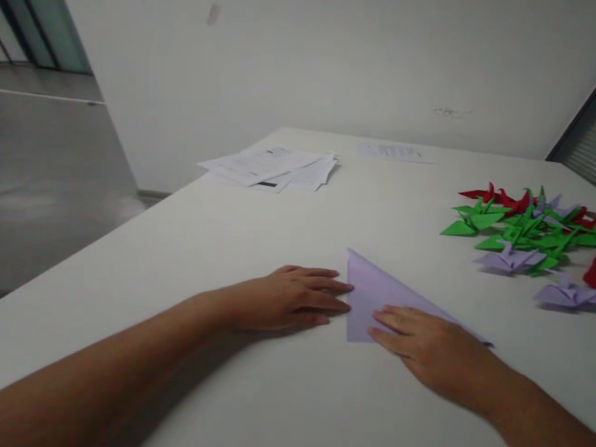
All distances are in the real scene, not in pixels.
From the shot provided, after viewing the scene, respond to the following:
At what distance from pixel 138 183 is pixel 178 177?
0.726 ft

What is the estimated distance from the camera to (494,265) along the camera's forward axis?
48.4 centimetres

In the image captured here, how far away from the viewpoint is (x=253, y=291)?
0.392 metres

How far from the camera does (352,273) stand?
1.612 ft

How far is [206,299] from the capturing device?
1.215 ft

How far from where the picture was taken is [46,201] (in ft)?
6.060

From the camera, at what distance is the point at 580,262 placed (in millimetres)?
486

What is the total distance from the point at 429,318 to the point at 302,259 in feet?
0.722

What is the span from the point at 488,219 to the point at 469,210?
5.6 cm

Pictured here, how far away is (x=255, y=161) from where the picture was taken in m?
0.829

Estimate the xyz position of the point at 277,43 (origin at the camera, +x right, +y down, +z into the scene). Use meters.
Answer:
(-0.088, -0.928, 1.033)

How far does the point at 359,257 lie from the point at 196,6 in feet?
4.111

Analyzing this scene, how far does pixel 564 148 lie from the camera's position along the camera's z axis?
3.001ft

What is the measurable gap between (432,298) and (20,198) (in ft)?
7.147

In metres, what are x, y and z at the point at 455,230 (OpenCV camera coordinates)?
(0.326, 0.022, 0.567)

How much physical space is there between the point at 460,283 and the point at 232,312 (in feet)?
1.137

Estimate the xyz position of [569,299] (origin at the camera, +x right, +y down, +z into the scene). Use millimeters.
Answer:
(417, 159, 408)

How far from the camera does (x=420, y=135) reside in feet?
3.503
